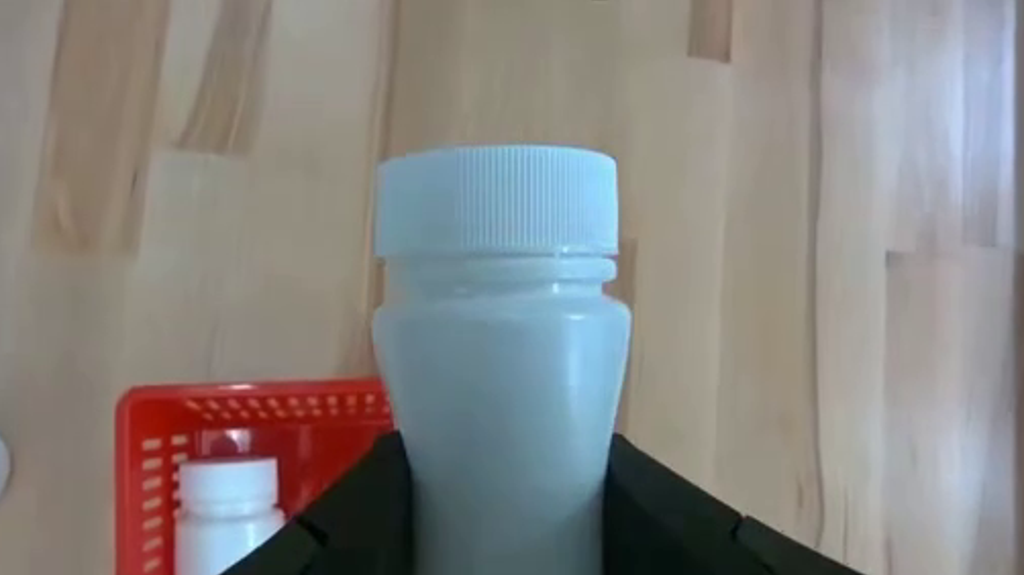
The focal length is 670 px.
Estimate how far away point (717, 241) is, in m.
0.319
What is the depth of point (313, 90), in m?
0.296
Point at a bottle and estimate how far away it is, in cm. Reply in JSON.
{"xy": [502, 333], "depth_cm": 8.5}
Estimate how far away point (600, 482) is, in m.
0.093
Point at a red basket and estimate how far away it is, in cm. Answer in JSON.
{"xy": [313, 423], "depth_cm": 27.3}
